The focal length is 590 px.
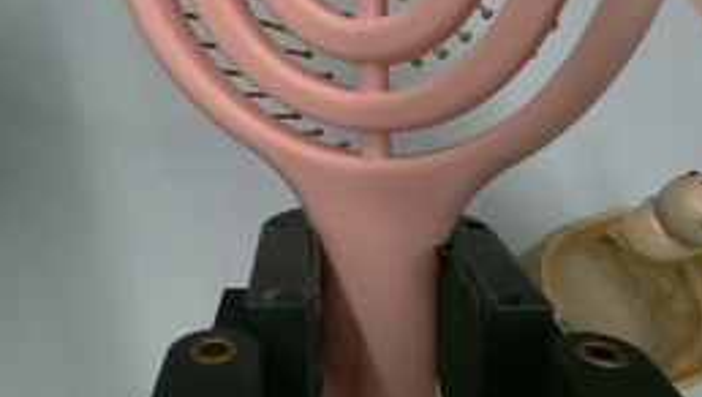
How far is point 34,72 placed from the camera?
282 millimetres

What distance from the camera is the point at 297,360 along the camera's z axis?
2.65 inches

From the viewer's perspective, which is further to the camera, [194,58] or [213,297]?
[213,297]

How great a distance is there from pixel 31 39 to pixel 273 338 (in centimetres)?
28.6

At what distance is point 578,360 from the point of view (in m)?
0.066

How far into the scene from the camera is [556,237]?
8.46 inches

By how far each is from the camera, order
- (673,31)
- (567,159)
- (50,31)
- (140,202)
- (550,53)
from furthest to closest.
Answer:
(673,31), (550,53), (567,159), (50,31), (140,202)

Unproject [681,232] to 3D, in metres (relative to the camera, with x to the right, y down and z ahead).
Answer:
(0.112, 0.012, 0.208)

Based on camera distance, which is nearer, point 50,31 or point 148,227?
point 148,227

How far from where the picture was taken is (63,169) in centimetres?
26.7

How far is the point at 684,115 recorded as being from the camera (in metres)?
0.353

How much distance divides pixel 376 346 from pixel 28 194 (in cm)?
23.4

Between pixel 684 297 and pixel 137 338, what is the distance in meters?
0.223

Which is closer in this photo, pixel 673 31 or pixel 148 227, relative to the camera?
pixel 148 227

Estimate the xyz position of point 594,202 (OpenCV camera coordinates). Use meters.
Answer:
(0.126, 0.002, 0.317)

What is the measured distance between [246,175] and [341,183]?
214 millimetres

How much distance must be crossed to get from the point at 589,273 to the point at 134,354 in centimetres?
19.7

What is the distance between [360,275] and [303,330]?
1.4cm

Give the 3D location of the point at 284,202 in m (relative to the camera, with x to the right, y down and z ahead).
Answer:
(-0.032, 0.002, 0.282)

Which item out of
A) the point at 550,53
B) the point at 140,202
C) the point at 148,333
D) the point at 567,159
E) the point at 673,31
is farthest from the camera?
the point at 673,31

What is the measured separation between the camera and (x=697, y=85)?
365 millimetres

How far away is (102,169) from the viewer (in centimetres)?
27.0

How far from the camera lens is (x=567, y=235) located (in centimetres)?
21.8
